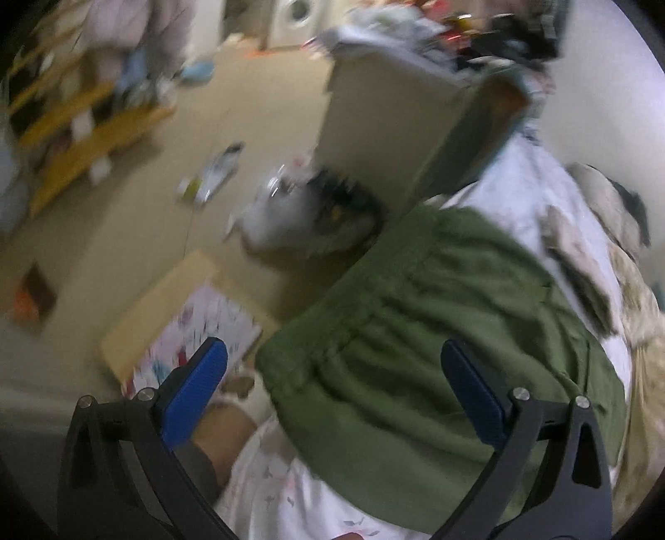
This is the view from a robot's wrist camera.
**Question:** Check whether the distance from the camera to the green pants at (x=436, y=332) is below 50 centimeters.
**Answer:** yes

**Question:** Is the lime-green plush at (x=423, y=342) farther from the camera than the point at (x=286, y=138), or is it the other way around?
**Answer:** I can't find the lime-green plush in this picture.

